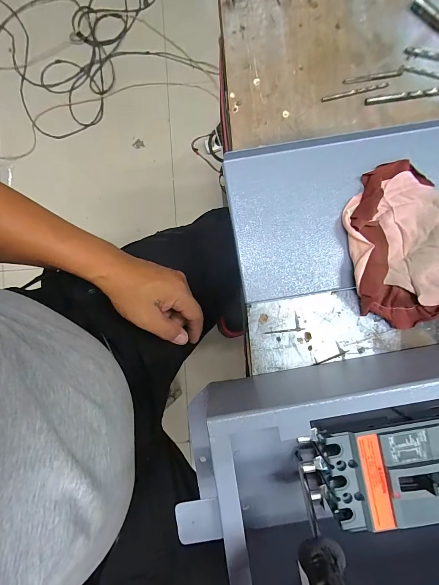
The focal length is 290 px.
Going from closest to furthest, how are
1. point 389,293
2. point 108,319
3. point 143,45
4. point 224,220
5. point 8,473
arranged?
point 8,473 → point 389,293 → point 108,319 → point 224,220 → point 143,45

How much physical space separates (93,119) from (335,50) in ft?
3.158

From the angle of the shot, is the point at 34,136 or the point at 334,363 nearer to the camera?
the point at 334,363

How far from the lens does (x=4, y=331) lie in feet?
0.809

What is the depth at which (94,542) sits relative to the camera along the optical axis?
0.258 m

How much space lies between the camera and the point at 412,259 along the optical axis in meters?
0.291

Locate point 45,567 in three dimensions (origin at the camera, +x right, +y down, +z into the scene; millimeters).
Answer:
(-128, 202, 216)

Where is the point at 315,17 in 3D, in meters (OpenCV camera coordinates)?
(0.105, -0.300, 0.321)

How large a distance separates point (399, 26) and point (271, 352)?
377 millimetres

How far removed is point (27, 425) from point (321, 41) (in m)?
0.460

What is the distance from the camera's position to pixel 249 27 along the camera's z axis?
32.3 centimetres

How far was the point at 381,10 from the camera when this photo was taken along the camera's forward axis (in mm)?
318

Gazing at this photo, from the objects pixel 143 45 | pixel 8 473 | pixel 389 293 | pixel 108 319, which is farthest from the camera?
pixel 143 45

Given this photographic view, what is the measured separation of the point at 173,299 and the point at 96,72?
1.084 m

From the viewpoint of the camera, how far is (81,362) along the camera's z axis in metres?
0.292

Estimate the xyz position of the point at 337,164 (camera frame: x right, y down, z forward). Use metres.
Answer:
(0.123, -0.133, 0.307)

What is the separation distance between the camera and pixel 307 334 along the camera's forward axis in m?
0.308

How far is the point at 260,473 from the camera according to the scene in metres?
0.300

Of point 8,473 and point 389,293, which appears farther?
point 389,293

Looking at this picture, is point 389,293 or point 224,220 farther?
point 224,220

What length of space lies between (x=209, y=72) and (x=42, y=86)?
597mm

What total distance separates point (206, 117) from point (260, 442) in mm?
1072

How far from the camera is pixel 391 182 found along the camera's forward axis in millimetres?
300
